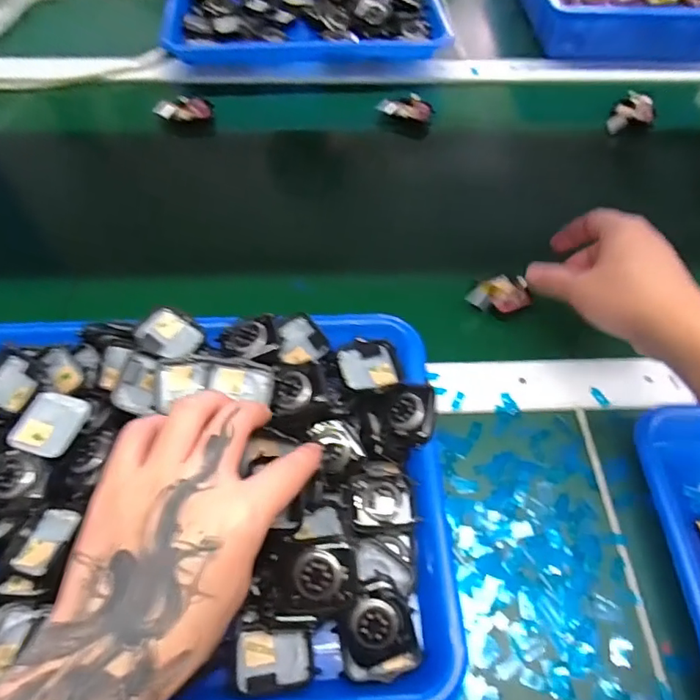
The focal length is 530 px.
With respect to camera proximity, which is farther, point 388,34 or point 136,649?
point 388,34

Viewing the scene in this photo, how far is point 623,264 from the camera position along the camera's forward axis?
33.5 centimetres

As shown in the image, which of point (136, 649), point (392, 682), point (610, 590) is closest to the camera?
point (136, 649)

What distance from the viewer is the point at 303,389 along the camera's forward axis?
0.33 meters

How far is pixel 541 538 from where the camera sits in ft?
1.11

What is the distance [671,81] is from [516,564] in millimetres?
652

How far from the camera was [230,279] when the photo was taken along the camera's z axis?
1109 millimetres

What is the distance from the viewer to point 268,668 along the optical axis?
11.07 inches

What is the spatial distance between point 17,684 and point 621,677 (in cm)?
30.4

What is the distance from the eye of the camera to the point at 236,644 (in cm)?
28.6

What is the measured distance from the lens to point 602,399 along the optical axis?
1.288 feet

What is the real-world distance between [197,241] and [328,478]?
0.77m

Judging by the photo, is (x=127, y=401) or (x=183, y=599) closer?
(x=183, y=599)

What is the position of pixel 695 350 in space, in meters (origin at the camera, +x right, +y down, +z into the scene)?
(0.191, 0.000, 0.292)

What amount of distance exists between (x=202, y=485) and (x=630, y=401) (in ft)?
1.05

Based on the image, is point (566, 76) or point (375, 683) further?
point (566, 76)

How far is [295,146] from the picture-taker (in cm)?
108.5

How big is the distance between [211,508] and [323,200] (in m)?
1.03

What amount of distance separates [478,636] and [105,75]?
0.66 m

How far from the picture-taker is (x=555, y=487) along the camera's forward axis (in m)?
0.36

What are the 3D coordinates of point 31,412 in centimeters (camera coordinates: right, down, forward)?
(-19.2, 3.8, 31.8)

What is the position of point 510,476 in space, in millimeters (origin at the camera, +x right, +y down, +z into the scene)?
(110, 87, 361)

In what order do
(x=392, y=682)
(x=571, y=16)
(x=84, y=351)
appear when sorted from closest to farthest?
(x=392, y=682)
(x=84, y=351)
(x=571, y=16)
